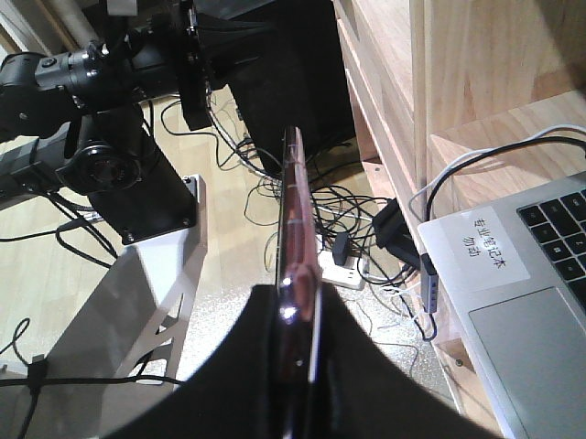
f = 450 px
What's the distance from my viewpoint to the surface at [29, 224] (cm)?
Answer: Around 169.3 centimeters.
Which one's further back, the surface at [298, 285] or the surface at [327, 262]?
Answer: The surface at [327, 262] is the more distant one.
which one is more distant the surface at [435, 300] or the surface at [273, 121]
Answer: I think the surface at [273, 121].
